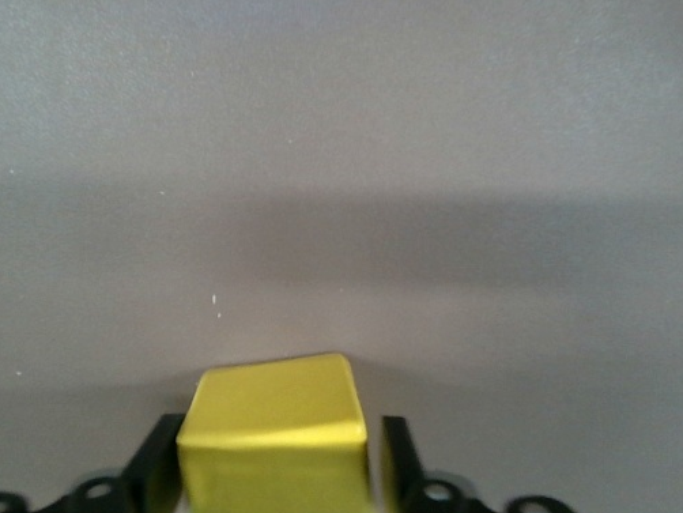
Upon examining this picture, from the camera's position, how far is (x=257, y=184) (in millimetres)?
167

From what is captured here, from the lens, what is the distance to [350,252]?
6.89 inches

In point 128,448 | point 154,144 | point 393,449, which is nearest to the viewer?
point 393,449

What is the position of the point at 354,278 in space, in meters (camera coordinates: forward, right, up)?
(0.177, 0.004, -0.007)

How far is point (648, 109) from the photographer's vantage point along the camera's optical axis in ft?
0.576

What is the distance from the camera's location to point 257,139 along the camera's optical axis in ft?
0.538

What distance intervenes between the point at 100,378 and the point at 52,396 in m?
0.018

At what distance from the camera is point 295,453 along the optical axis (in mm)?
139

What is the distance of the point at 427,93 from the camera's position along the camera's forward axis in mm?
167

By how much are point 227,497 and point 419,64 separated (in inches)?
5.43

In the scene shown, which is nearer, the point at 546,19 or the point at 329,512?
the point at 329,512

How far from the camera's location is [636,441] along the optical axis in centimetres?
20.3

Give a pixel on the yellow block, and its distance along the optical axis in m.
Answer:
[275, 447], 0.138 m

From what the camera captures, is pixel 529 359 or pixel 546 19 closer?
pixel 546 19

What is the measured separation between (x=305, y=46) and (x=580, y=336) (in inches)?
5.41

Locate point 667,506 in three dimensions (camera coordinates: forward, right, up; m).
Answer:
(0.212, 0.128, -0.099)

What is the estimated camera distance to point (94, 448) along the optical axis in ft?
0.593
